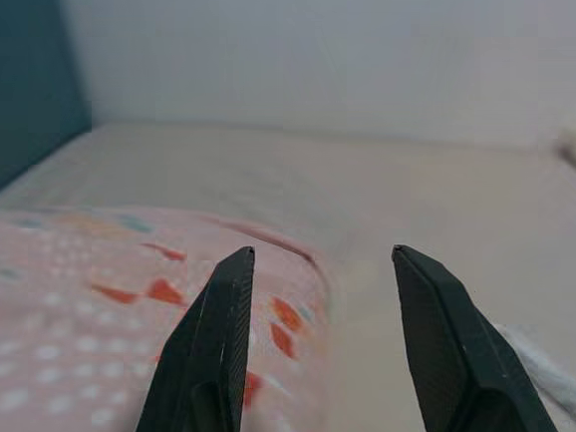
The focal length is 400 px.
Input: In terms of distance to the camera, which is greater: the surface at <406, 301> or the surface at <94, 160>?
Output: surface at <94, 160>
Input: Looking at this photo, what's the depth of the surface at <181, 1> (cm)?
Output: 85.8
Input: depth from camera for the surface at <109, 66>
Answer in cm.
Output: 93.6
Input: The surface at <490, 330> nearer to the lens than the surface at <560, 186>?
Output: Yes
